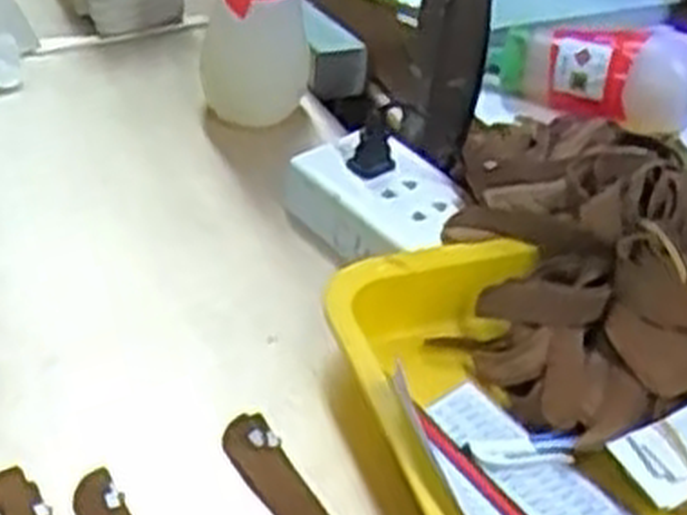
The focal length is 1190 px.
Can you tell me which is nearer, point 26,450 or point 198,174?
point 26,450

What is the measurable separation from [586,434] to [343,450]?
113 mm

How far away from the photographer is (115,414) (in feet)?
1.85

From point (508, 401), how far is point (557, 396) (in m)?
0.03

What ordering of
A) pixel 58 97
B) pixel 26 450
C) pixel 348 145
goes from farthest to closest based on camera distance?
1. pixel 58 97
2. pixel 348 145
3. pixel 26 450

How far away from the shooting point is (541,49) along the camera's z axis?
79.5 cm

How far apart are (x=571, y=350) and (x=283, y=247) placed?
18.5 centimetres

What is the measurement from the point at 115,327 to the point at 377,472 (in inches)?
6.09

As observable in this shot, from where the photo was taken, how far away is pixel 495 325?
61.2cm

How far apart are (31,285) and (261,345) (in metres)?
0.13

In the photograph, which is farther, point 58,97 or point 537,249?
point 58,97

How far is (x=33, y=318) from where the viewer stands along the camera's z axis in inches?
23.79

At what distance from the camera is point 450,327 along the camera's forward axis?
0.63 m

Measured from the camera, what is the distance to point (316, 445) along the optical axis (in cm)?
57.8

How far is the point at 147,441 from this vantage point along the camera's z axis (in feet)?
1.82

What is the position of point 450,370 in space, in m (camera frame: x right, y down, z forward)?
(0.053, 0.056, 0.606)

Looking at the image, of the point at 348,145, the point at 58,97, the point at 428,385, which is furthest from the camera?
the point at 58,97

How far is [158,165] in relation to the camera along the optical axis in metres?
0.75

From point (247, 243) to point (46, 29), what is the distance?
0.28 m

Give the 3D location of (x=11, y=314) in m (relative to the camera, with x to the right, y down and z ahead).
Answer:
(-0.169, 0.029, 0.603)

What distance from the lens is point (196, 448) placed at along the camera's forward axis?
0.56 meters

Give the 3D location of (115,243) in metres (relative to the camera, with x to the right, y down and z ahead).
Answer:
(-0.128, -0.007, 0.661)

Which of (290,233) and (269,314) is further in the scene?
(290,233)
